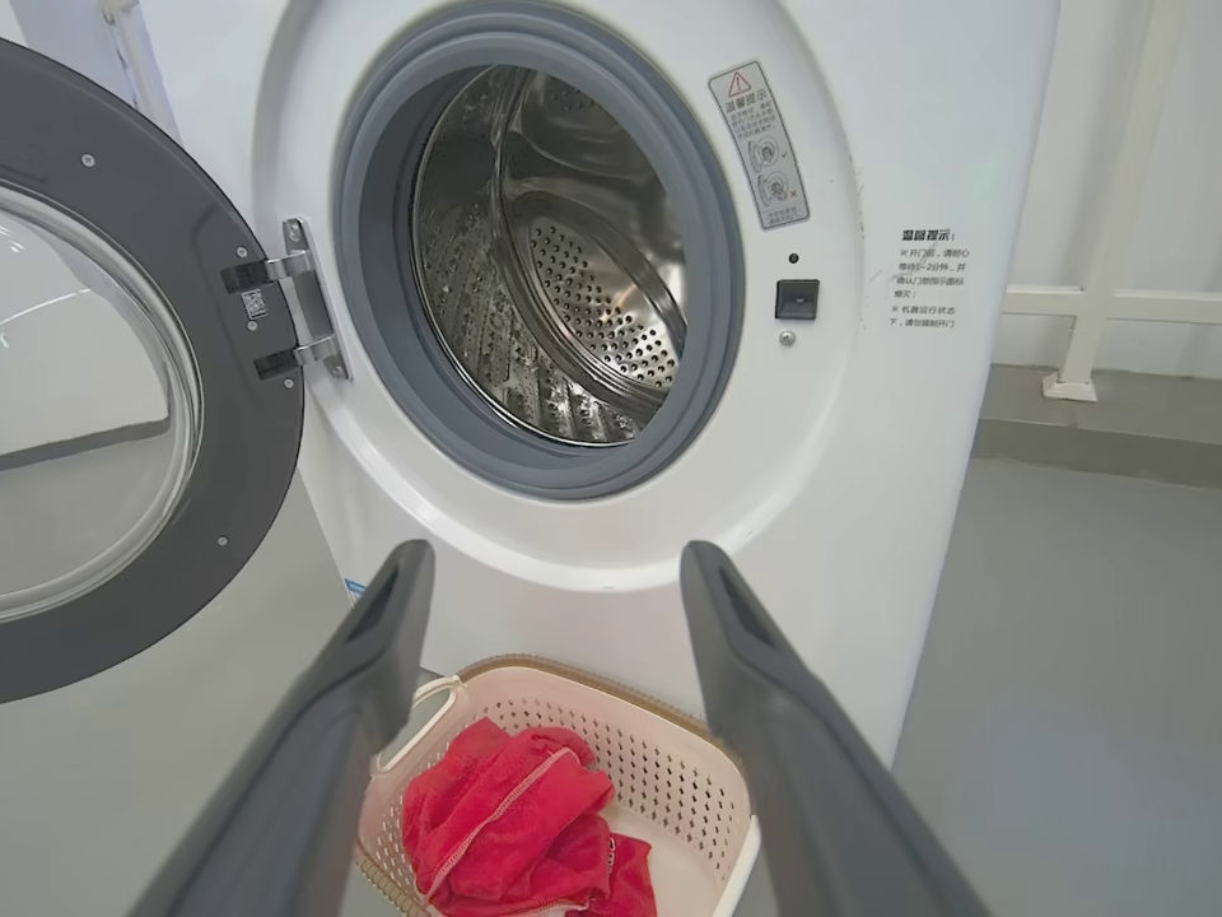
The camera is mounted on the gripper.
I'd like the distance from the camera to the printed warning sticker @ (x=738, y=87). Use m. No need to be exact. 0.30 meters
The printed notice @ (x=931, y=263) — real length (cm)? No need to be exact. 4 centimeters
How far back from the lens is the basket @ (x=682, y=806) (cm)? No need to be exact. 49 centimeters
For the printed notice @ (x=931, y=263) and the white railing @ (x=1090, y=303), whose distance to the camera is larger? the white railing
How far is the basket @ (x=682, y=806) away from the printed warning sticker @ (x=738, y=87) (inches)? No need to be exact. 19 inches
